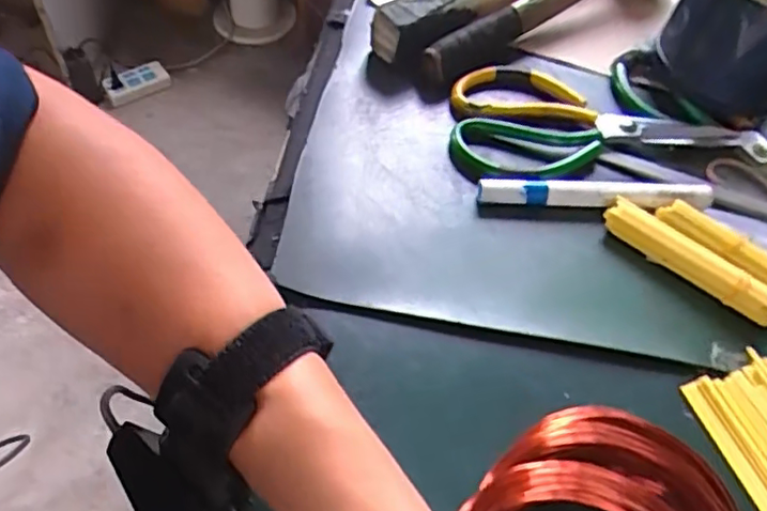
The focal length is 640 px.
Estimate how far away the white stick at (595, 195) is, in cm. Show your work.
Opposite edges: (478, 192), (713, 198)
Real span ≈ 14.9 cm
Apparent span = √((713 - 478)² + (198 - 192)²) = 235 px
Distance from the camera = focal length · real span / apparent span = 640 · 14.9 / 235 = 40.6 cm
